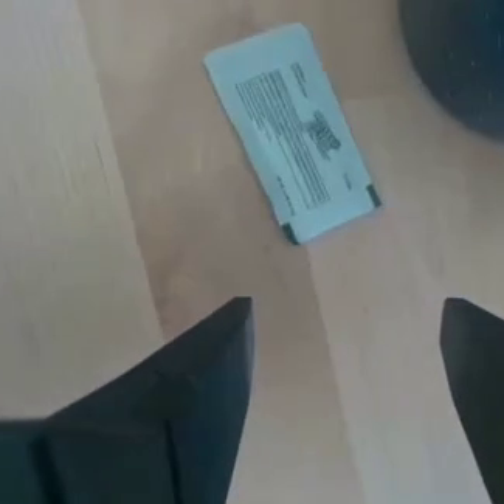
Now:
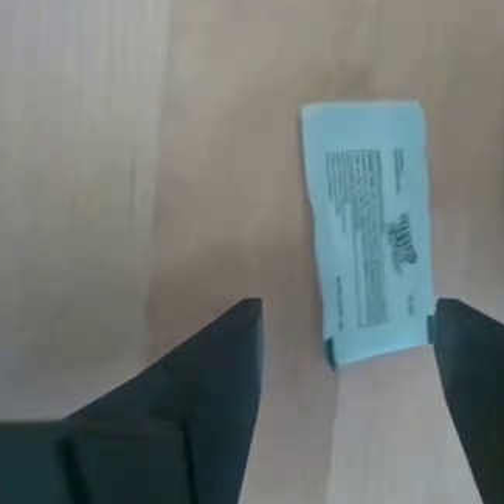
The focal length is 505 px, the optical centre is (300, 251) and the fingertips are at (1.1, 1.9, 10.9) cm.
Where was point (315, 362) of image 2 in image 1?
[280, 245]
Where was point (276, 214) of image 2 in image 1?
[213, 146]
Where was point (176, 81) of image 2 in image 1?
[102, 61]
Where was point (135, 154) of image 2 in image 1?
[93, 132]
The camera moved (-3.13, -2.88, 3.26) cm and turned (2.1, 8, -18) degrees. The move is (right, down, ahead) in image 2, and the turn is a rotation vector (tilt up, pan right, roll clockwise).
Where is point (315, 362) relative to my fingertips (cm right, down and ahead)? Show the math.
In image 1: (280, 245)
Lens distortion: small
Corrected for the turn = (280, 245) rotated by (-2.1, -8, 18) degrees = (210, 246)
Disparity in y = 246 − 362 = -116 px
Pixels from centre = 246 − 251 = -5 px
Depth = (focal length × move down − pixels from centre × move ahead) ÷ disparity = (505 × (-2.88) − (-5) × 3.26) ÷ (-116) = (-1454.4 − (-16.3)) ÷ (-116) = -1438.1 ÷ (-116) = 12.4 cm
Right of the camera = (x − centre x) × depth ÷ focal length = (315 − 300) × 12.4 ÷ 505 = 0.4 cm
Down from the camera = (y − centre y) × depth ÷ focal length = (362 − 251) × 12.4 ÷ 505 = 2.7 cm
From the fingertips = (right, down, depth) − fingertips = (0.4, 2.7, 12.4) − (1.1, 1.9, 10.9) = (-0.7, 0.8, 1.5) cm
Would the fingertips close on that exact spot? maybe
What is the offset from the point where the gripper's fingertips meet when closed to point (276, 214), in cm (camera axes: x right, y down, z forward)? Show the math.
In image 1: (213, 146)
Lens distortion: small
Corrected for the turn = (213, 146) rotated by (-2.1, -8, 18) degrees = (176, 129)
Disparity in x = 176 − 276 = -100 px
Pixels from centre = 176 − 300 = -124 px
Depth = (focal length × move right − pixels from centre × move ahead) ÷ disparity = (505 × (-3.13) − (-124) × 3.26) ÷ (-100) = (-1580.65 − (-404.24)) ÷ (-100) = -1176.41 ÷ (-100) = 11.8 cm
Right of the camera = (x − centre x) × depth ÷ focal length = (276 − 300) × 11.8 ÷ 505 = -0.6 cm
Down from the camera = (y − centre y) × depth ÷ focal length = (214 − 251) × 11.8 ÷ 505 = -0.9 cm
From the fingertips = (right, down, depth) − fingertips = (-0.6, -0.9, 11.8) − (1.1, 1.9, 10.9) = (-1.7, -2.8, 0.9) cm
Would the fingertips close on that exact spot? no
